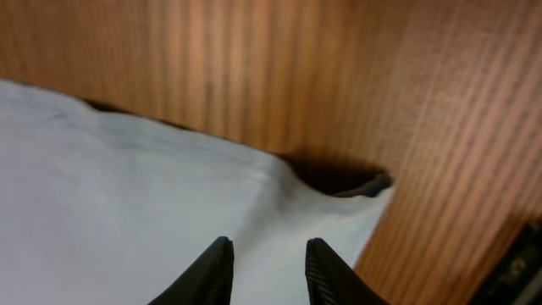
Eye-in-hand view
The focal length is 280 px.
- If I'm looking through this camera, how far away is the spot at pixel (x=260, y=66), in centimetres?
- 12 cm
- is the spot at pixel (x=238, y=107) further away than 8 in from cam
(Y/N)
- N
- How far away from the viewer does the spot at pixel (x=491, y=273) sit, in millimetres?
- 160 mm
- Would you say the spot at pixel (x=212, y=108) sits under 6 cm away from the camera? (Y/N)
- N
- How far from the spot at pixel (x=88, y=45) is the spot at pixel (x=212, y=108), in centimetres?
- 7 cm
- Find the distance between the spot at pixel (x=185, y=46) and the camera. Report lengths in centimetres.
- 12 cm
